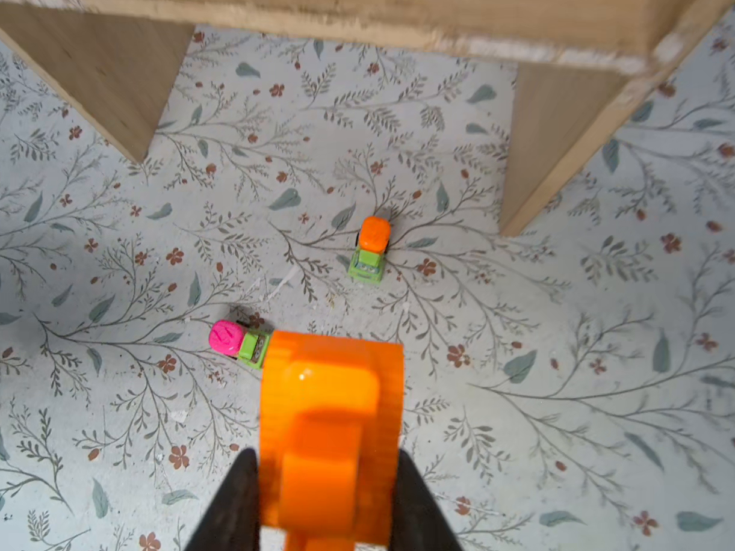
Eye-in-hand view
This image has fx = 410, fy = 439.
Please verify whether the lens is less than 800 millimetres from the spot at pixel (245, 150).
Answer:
Yes
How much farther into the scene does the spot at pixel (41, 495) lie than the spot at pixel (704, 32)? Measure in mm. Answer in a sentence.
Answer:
I'd say 172 millimetres.
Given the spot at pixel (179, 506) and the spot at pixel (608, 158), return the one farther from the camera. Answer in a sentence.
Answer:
The spot at pixel (608, 158) lies farther out.
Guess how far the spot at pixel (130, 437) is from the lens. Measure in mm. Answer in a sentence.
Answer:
I'd estimate 346 millimetres.
